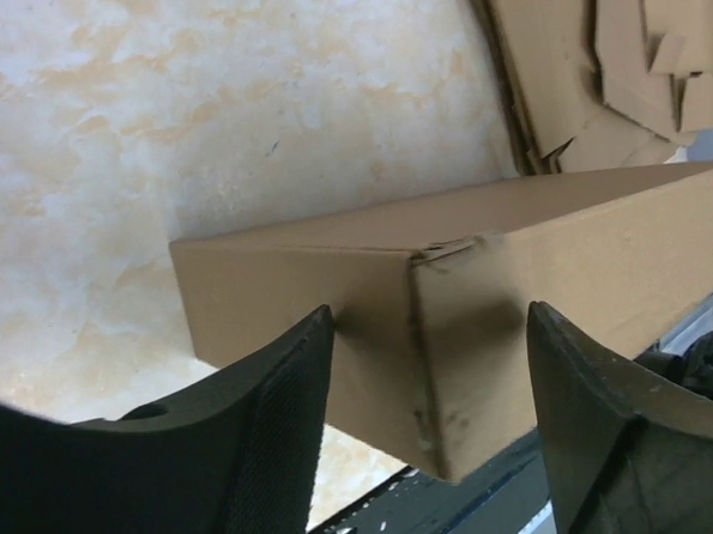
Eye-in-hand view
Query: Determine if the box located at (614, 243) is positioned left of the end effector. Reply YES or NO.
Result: NO
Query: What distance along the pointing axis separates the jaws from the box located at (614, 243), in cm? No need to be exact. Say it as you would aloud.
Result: Four centimetres
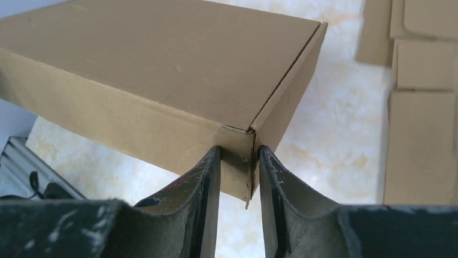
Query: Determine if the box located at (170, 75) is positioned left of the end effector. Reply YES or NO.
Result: YES
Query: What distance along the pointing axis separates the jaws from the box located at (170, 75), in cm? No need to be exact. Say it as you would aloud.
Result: Four centimetres
